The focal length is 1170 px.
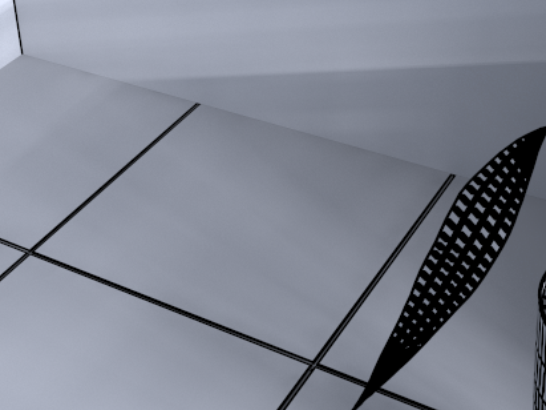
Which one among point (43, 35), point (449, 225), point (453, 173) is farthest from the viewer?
point (43, 35)

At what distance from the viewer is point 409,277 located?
2153mm

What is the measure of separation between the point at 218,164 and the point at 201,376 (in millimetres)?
596

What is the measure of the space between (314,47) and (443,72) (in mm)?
277

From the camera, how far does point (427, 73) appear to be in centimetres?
229

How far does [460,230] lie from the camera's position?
1.11 meters

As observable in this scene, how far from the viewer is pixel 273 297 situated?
83.4 inches

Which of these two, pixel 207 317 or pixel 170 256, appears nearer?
pixel 207 317

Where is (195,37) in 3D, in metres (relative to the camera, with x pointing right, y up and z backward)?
(-0.17, 0.36, -2.55)

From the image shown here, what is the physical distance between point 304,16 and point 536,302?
708mm

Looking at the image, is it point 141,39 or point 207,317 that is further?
point 141,39

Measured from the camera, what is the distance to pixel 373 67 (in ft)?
7.71

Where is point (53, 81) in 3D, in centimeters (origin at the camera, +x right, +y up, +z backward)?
(-52, 29, -275)

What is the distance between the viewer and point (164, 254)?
222 centimetres

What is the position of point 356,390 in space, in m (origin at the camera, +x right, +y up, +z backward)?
(0.13, -0.28, -1.94)

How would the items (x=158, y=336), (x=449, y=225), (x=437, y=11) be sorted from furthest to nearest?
1. (x=437, y=11)
2. (x=158, y=336)
3. (x=449, y=225)

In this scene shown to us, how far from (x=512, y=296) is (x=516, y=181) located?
103cm

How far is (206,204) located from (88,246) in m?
0.25

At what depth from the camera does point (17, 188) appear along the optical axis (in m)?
2.40

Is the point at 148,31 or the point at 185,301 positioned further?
the point at 148,31

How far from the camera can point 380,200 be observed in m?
2.34

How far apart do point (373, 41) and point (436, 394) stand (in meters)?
0.72

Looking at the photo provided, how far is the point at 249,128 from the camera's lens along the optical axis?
2556 millimetres
